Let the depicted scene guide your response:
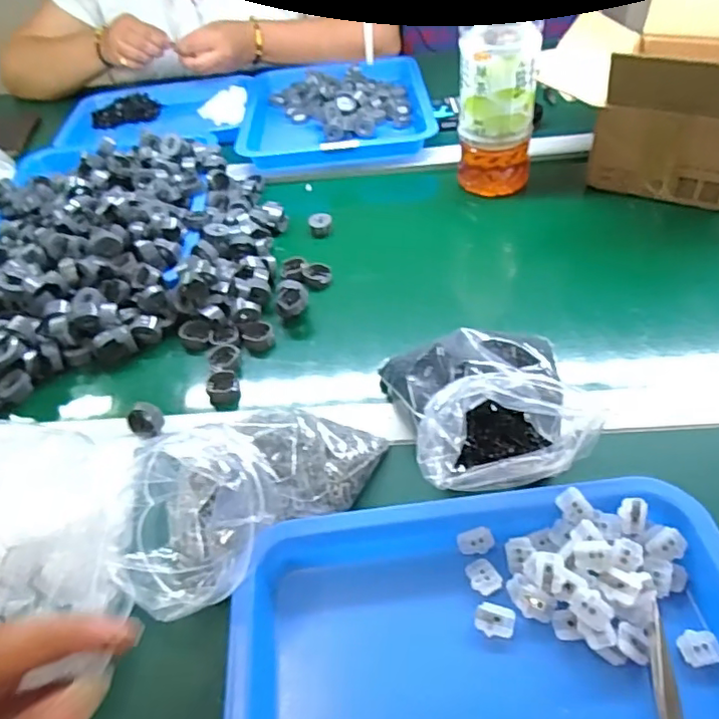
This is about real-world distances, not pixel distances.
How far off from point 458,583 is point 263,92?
2.688 ft

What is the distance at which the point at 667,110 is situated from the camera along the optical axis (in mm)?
607

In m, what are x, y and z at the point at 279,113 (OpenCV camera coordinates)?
(-0.119, -0.366, 0.899)

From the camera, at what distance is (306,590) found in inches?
14.50

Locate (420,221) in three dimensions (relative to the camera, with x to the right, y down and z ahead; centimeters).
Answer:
(8.1, -18.4, 80.3)

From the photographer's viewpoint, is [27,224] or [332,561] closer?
[332,561]

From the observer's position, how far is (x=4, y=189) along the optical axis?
699 mm

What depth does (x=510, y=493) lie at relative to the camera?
1.262 ft

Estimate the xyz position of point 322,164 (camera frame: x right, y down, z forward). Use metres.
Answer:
(-0.046, -0.247, 0.763)

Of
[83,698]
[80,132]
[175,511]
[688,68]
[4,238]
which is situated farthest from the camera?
[80,132]

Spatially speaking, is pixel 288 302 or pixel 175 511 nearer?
pixel 175 511

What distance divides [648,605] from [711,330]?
2.684 feet

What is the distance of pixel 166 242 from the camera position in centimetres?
61.3

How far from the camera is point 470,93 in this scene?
0.648m

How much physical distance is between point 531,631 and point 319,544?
5.36 inches

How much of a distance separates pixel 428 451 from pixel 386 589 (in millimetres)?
90

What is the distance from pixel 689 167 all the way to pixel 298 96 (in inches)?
22.32

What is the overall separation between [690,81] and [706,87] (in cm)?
1.5

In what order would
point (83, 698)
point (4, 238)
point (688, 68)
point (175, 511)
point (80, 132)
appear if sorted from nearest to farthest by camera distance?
point (83, 698) < point (175, 511) < point (688, 68) < point (4, 238) < point (80, 132)

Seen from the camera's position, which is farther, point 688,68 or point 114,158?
point 114,158

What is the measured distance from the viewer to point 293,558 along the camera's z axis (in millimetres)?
380

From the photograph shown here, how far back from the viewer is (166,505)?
40.7 cm

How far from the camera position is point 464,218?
0.786m
